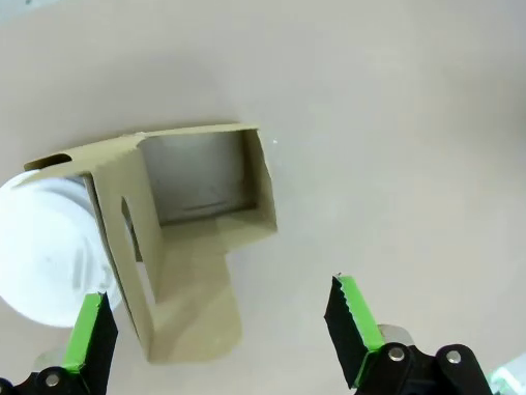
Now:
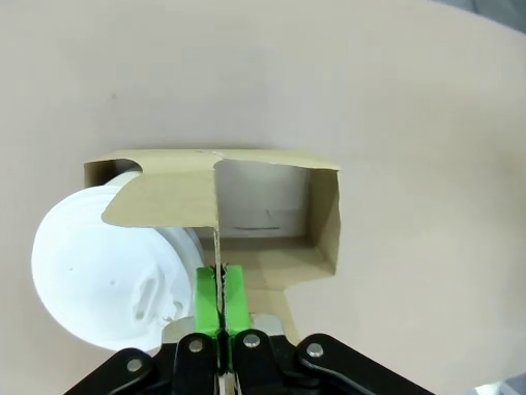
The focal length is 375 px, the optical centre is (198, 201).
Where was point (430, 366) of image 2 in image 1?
[498, 334]
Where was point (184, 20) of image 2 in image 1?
[191, 43]
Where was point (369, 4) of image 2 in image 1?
out of view
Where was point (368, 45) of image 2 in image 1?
[399, 29]
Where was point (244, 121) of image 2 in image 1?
[290, 150]
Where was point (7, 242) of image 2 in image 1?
[52, 342]
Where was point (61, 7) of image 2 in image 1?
[33, 60]
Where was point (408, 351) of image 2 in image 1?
[479, 329]
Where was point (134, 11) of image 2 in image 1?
[125, 46]
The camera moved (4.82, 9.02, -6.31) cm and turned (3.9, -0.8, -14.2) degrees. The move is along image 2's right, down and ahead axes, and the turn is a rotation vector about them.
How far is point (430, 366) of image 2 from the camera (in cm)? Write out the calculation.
Match in image 1: (498, 334)
Lens distortion: too large to triangulate
Depth by eye ≈ 45.9 cm
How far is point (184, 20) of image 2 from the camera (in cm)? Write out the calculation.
Match in image 1: (191, 43)
Lens distortion: too large to triangulate
Depth by eye ≈ 41.1 cm
